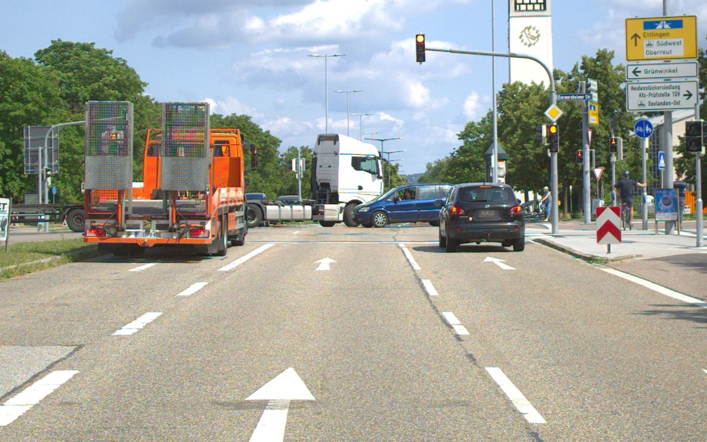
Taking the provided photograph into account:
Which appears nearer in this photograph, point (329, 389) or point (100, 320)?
point (329, 389)

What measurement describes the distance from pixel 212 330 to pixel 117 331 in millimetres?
1010

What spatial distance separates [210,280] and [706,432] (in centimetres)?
1578

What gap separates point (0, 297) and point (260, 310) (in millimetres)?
3993

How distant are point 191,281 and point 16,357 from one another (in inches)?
431

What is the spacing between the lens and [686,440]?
9577 millimetres

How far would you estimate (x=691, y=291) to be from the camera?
23010mm

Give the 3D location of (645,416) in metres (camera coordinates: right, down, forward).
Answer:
(1.99, 1.32, 10.54)

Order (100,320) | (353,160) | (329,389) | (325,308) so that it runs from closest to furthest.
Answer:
(329,389) < (100,320) < (325,308) < (353,160)

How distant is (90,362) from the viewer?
44.5 ft

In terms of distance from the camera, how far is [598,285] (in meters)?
24.3

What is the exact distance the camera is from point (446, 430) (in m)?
9.85

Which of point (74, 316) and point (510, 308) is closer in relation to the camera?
point (74, 316)

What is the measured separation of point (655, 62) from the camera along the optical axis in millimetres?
42414

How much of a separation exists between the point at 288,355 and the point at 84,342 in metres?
2.33

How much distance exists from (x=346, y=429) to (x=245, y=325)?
7439 millimetres

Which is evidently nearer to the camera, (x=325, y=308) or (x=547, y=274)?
(x=325, y=308)

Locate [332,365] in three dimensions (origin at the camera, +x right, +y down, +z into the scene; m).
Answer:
(-0.19, 1.23, 13.38)

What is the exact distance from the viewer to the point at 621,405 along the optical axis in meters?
11.1

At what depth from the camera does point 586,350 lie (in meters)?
14.8

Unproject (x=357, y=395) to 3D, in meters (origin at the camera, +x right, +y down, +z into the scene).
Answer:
(0.03, 1.29, 11.55)

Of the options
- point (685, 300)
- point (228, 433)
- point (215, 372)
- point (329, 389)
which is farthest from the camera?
point (685, 300)

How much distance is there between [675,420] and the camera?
34.2 feet
